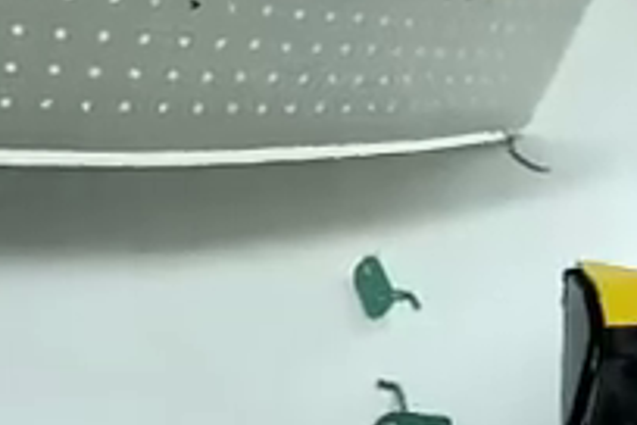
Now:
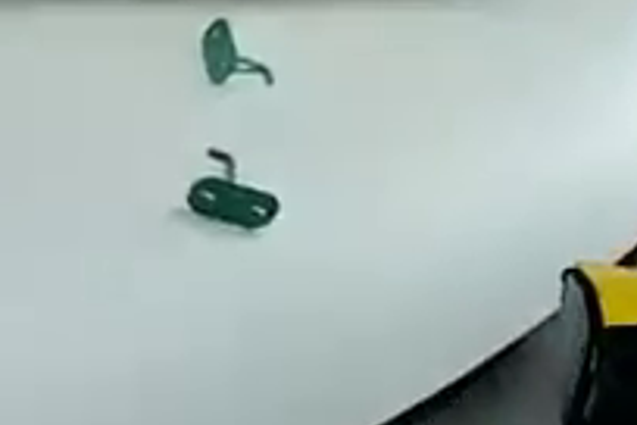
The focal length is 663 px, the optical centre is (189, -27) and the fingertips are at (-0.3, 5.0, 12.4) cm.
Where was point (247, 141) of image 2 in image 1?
[409, 368]
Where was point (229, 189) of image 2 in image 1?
[409, 418]
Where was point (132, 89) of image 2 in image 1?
[289, 333]
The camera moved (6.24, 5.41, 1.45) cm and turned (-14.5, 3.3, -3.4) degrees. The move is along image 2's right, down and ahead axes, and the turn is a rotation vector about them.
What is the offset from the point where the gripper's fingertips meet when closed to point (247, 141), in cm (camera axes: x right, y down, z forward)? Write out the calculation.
Match in image 1: (409, 368)
Lens distortion: too large to triangulate
Depth ≈ 36.0 cm
Right of the camera ≈ 3.3 cm
Down from the camera ≈ 9.4 cm
Offset = (right, down, depth) - fingertips = (3.3, 9.4, 36.0) - (-0.3, 5.0, 12.4) = (3.6, 4.4, 23.6) cm
If I closed now, would that point be between the fingertips? no
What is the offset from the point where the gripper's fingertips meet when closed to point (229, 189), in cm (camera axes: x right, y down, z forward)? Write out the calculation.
Match in image 1: (409, 418)
Lens distortion: too large to triangulate
Depth ≈ 30.3 cm
Right of the camera ≈ 1.9 cm
Down from the camera ≈ 10.2 cm
Offset = (right, down, depth) - fingertips = (1.9, 10.2, 30.3) - (-0.3, 5.0, 12.4) = (2.2, 5.2, 17.9) cm
If I closed now, would that point be between the fingertips? no
